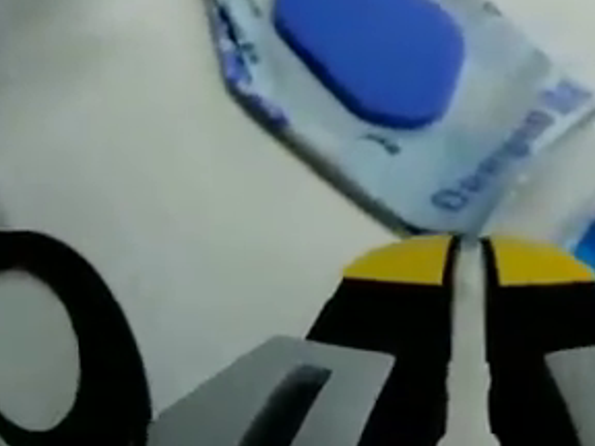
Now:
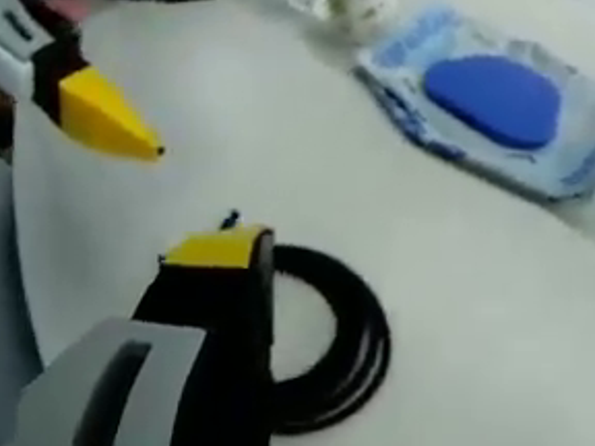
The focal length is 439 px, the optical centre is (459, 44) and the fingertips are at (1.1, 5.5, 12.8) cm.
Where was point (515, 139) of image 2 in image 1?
[374, 109]
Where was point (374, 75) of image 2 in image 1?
out of view
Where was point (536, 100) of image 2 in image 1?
[426, 49]
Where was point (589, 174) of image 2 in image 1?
[482, 192]
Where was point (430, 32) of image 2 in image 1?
out of view
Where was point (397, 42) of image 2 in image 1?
out of view
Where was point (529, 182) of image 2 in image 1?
[378, 190]
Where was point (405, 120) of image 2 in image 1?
[230, 57]
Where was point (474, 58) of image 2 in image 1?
out of view
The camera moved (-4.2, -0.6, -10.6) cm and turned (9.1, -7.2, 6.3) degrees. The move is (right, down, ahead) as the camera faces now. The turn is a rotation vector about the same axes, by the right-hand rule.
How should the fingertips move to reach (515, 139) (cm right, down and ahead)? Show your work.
Same point in image 1: (374, 109)
Lens distortion: small
With the camera's turn undone = (374, 109) rotated by (-9.1, 7.2, -6.3) degrees = (440, 187)
Disparity in x = 440 - 515 = -75 px
Pixels from centre = 440 - 459 = -19 px
Depth = (focal length · move right - pixels from centre · move ahead) / disparity = (439 · (-4.2) - (-19) · (-10.6)) / (-75) = (-1843.8 - 201.4) / (-75) = -2045.2 / (-75) = 27.3 cm
Right of the camera = (x - centre x) · depth / focal length = (515 - 459) · 27.3 / 439 = 3.5 cm
Down from the camera = (y - centre y) · depth / focal length = (139 - 44) · 27.3 / 439 = 5.9 cm
From the fingertips = (right, down, depth) - fingertips = (3.5, 5.9, 27.3) - (1.1, 5.5, 12.8) = (2.4, 0.4, 14.5) cm
Between the fingers? no
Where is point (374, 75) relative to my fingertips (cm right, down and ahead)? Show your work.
Same point in image 1: out of view, so can't triangulate
Estimated depth ≈ 32.8 cm
Right of the camera = (x - centre x) · depth / focal length = (374 - 459) · 32.8 / 439 = -6.4 cm
Down from the camera = (y - centre y) · depth / focal length = (75 - 44) · 32.8 / 439 = 2.3 cm
From the fingertips = (right, down, depth) - fingertips = (-6.4, 2.3, 32.8) - (1.1, 5.5, 12.8) = (-7.5, -3.2, 20.0) cm
Between the fingers? no
